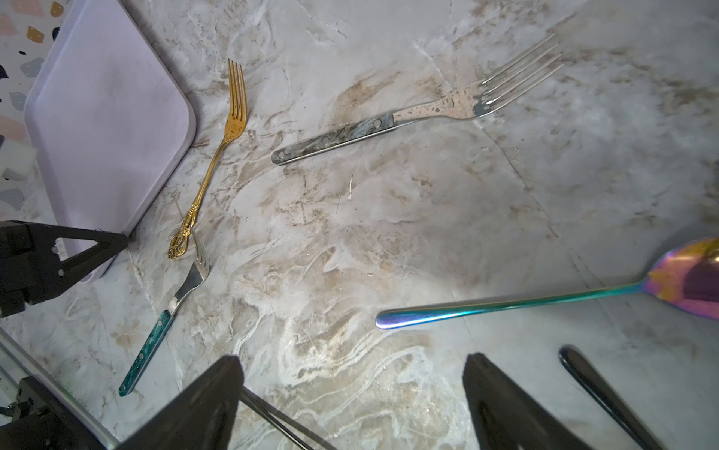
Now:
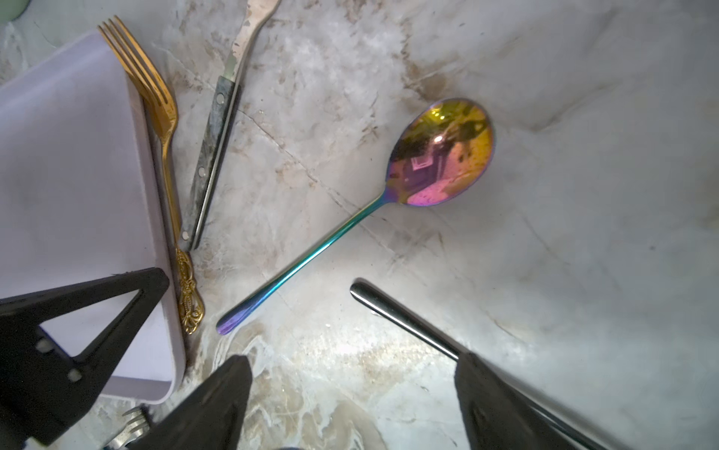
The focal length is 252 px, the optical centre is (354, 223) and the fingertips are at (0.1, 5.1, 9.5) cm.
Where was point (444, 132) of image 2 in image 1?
out of view
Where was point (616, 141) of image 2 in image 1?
out of view
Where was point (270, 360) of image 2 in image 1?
[424, 375]
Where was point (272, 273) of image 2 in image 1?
[464, 297]
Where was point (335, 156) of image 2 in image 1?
[590, 223]
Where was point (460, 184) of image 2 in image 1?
out of view
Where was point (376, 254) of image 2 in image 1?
[603, 332]
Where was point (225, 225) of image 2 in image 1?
[427, 231]
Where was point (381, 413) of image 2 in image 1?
out of view
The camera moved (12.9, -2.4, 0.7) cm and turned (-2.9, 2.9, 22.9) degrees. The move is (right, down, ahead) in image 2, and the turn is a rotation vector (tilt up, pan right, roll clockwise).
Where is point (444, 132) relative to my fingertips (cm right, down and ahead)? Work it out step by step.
Same point in image 1: out of view, so can't triangulate
Estimated depth ≈ 10.5 cm
Right of the camera ≈ 3.8 cm
Down from the camera ≈ -3.5 cm
Offset = (right, down, depth) − fingertips = (3.8, -3.5, 10.5) − (0.1, 5.1, 9.5) = (3.7, -8.6, 1.0) cm
If I closed now, would that point be between the fingertips? no
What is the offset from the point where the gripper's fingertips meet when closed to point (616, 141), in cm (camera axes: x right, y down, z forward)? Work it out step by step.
Same point in image 1: out of view, so can't triangulate
Estimated depth ≈ 10.5 cm
Right of the camera ≈ 11.0 cm
Down from the camera ≈ -3.2 cm
Offset = (right, down, depth) − fingertips = (11.0, -3.2, 10.5) − (0.1, 5.1, 9.5) = (10.9, -8.3, 1.0) cm
If I closed now, would that point be between the fingertips? no
